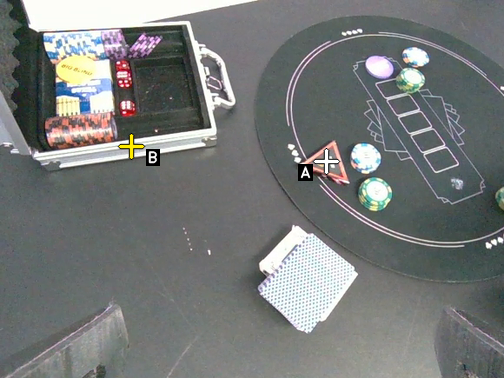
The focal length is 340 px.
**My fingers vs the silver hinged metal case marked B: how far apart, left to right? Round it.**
Left by 18cm

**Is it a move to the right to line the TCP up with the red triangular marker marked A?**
Yes

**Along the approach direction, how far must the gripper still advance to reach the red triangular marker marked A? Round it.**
Approx. 36cm

